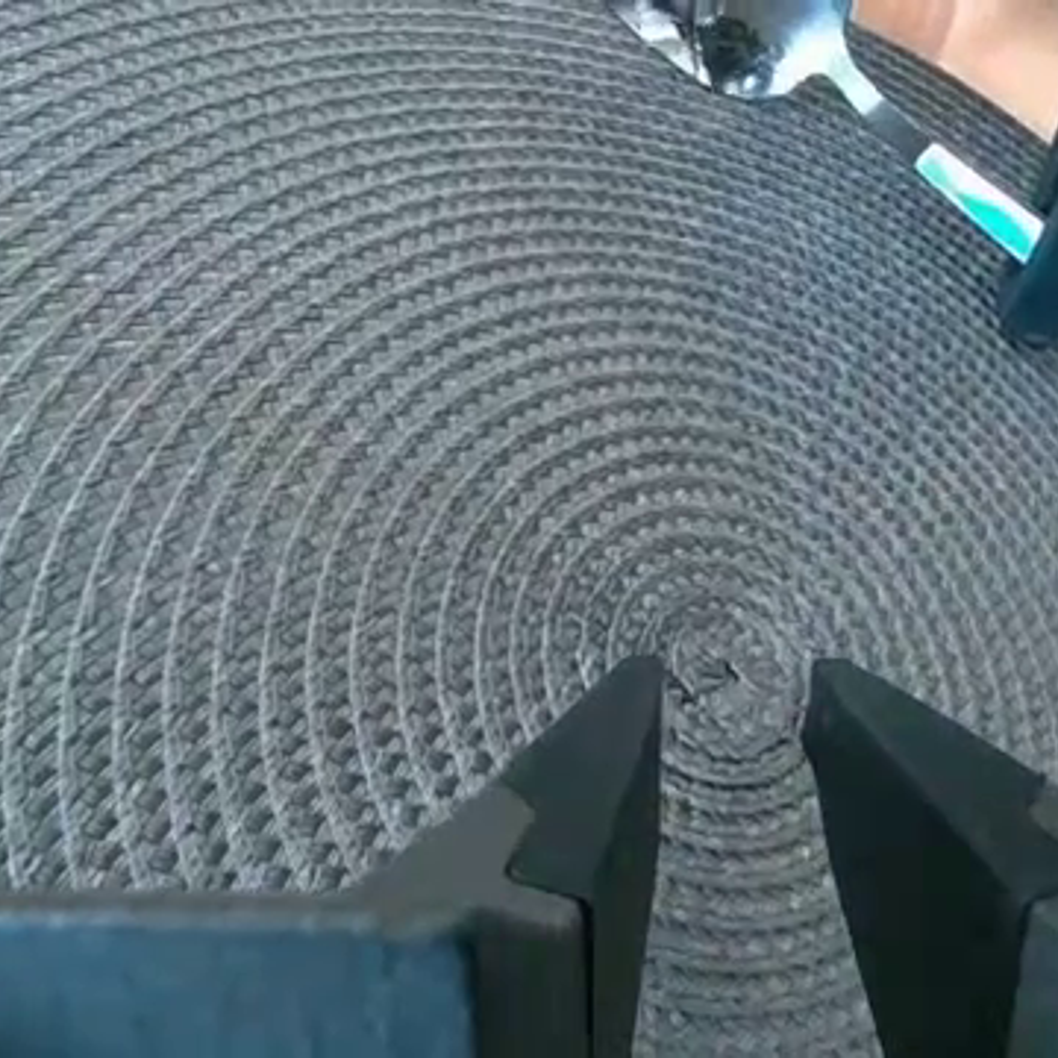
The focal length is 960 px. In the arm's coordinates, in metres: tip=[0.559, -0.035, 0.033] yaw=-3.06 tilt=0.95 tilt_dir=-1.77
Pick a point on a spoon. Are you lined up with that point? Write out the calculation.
Spoon: pixel (747, 45)
Spot straight below the gripper: (636, 786)
Gap right in the image: about 0.020 m
Gap up in the image: about 0.166 m
Image right, in the arm's axes = (cos(yaw), sin(yaw)) = (cos(-3.06), sin(-3.06)) = (-0.997, -0.082)
Image up, in the arm's axes = (-sin(yaw), cos(yaw)) = (0.082, -0.997)
Move = gap right * image right + gap up * image up = 0.020 * (-0.997, -0.082) + 0.166 * (0.082, -0.997) = (-0.006, -0.167) m
Target = tip + move = (0.559, -0.035) + (-0.006, -0.167) = (0.553, -0.202) m
Distance to move = sqrt((-0.006)^2 + (-0.167)^2) = 0.167 m
Lined up (within 0.02 m)? 0.167 >= 0.02, so no
